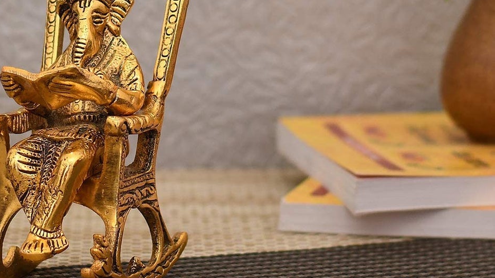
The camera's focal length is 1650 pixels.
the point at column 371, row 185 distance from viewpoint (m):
0.752
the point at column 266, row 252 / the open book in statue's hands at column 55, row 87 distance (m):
0.136
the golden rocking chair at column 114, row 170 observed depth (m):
0.667
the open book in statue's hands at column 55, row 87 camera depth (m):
0.676
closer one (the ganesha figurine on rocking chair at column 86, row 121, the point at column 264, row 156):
ganesha figurine on rocking chair at column 86, row 121
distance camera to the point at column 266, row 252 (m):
0.740
